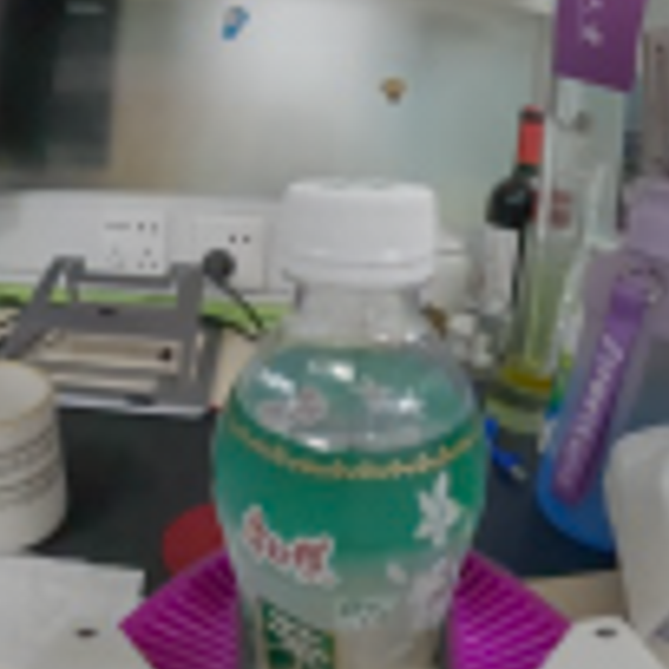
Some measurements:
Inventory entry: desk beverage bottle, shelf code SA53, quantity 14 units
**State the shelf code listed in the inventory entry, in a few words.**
Shelf code SA53

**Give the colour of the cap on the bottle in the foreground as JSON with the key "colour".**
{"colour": "white"}

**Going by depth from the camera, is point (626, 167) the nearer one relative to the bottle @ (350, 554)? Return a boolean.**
False

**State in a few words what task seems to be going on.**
Gripping or approaching a drink bottle

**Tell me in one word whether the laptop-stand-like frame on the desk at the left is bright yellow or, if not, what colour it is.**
Grey

